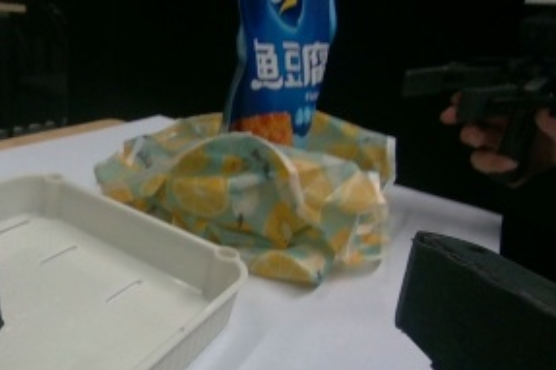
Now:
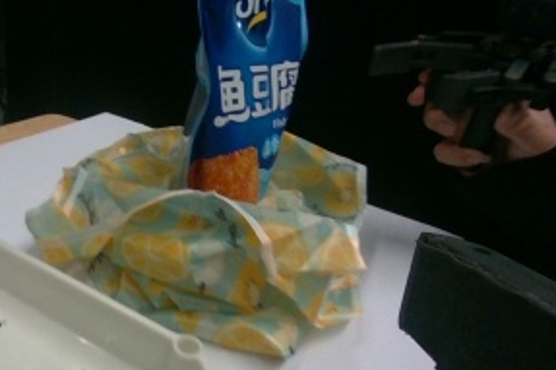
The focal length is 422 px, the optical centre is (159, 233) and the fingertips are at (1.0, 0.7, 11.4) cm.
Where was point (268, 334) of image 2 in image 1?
[298, 259]
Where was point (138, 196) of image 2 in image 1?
[186, 145]
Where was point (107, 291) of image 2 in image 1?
[160, 219]
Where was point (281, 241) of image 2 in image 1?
[307, 173]
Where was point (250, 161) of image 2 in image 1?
[284, 125]
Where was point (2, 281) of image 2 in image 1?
[73, 219]
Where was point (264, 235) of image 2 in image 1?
[292, 166]
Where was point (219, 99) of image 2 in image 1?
[255, 67]
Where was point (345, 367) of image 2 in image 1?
[371, 298]
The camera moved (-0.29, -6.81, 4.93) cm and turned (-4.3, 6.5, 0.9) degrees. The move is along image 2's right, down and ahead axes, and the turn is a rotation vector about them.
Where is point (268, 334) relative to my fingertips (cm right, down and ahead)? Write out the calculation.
Match in image 1: (298, 259)
Lens distortion: small
Corrected for the turn = (298, 259) rotated by (4.3, -6.5, -0.9) degrees = (247, 225)
Shift in y = 225 − 334 = -109 px
Pixels from centre = 225 − 233 = -8 px
Depth = (focal length × move down − pixels from centre × move ahead) / shift = (422 × (-6.81) − (-8) × 4.93) / (-109) = (-2873.82 − (-39.44)) / (-109) = -2834.38 / (-109) = 26.0 cm
Right of the camera = (x − centre x) × depth / focal length = (268 − 159) × 26.0 / 422 = 6.7 cm
Down from the camera = (y − centre y) × depth / focal length = (334 − 233) × 26.0 / 422 = 6.2 cm
Offset = (right, down, depth) − fingertips = (6.7, 6.2, 26.0) − (1.0, 0.7, 11.4) = (5.7, 5.5, 14.6) cm
Between the fingers? no
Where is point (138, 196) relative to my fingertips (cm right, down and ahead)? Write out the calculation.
Match in image 1: (186, 145)
Lens distortion: small
Corrected for the turn = (186, 145) rotated by (4.3, -6.5, -0.9) degrees = (136, 111)
Shift in y = 111 − 196 = -85 px
Pixels from centre = 111 − 233 = -122 px
Depth = (focal length × move down − pixels from centre × move ahead) / shift = (422 × (-6.81) − (-122) × 4.93) / (-85) = (-2873.82 − (-601.46)) / (-85) = -2272.36 / (-85) = 26.7 cm
Right of the camera = (x − centre x) × depth / focal length = (138 − 159) × 26.7 / 422 = -1.3 cm
Down from the camera = (y − centre y) × depth / focal length = (196 − 233) × 26.7 / 422 = -2.3 cm
Offset = (right, down, depth) − fingertips = (-1.3, -2.3, 26.7) − (1.0, 0.7, 11.4) = (-2.3, -3.0, 15.3) cm
Between the fingers? no
